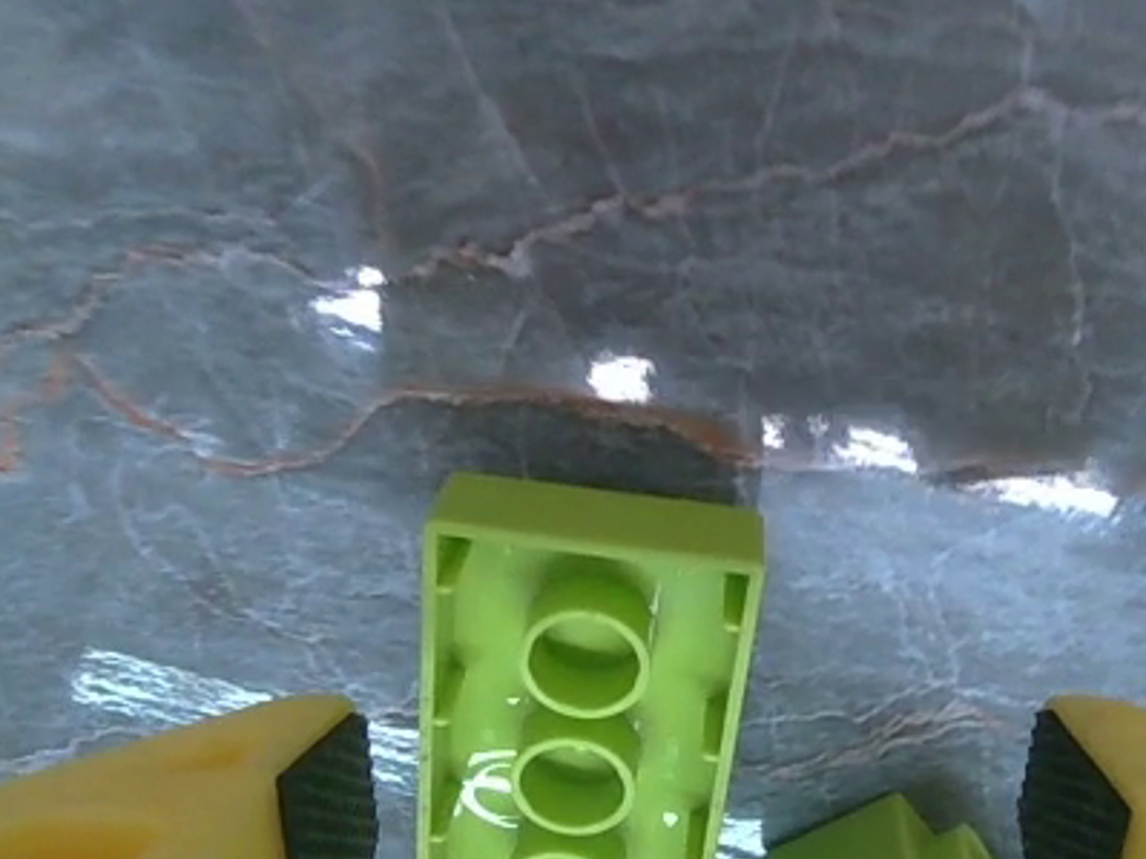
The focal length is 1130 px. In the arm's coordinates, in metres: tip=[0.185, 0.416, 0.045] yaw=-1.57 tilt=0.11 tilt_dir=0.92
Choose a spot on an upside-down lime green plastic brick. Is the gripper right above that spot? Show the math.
Upside-down lime green plastic brick: pixel (590, 782)
Spot straight below the gripper: (711, 626)
Offset right in the image ≈ -0.013 m
Offset up in the image ≈ -0.022 m
Image right, in the arm's axes = (cos(yaw), sin(yaw)) = (cos(-1.57), sin(-1.57)) = (0.001, -1.000)
Image up, in the arm's axes = (-sin(yaw), cos(yaw)) = (1.000, 0.001)
Move = offset right × image right + offset up × image up = -0.013 × (0.001, -1.000) + (-0.022) × (1.000, 0.001) = (-0.022, 0.013) m
New position = tip + move = (0.185, 0.416) + (-0.022, 0.013) = (0.163, 0.429) m
Length of the move = √((-0.022)² + 0.013²) = 0.026 m
Lined up (within 0.02 m)? 0.026 ≥ 0.02, so no
